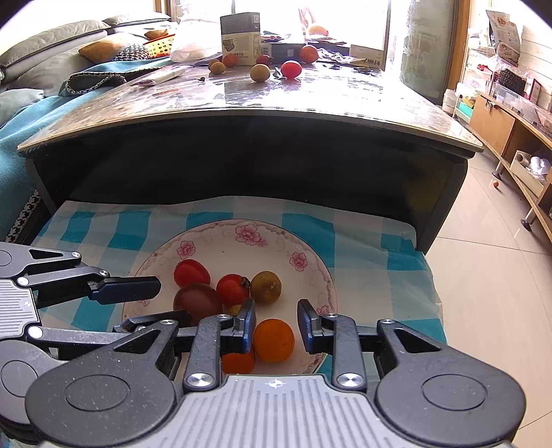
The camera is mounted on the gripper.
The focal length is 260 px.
how far away is the flowered plate at [221, 238] from the box at [240, 38]
In cm, please. Round it. 44 cm
Which of the box at [240, 38] and the flowered plate at [221, 238] is the camera farther from? the box
Where along the depth axis is the spot at [226, 209], counting from the camera (cm)? Round it. 28 cm
How far apart, point to point, are the spot at [364, 344] and the spot at [226, 209] (cm)? Round it. 23 cm
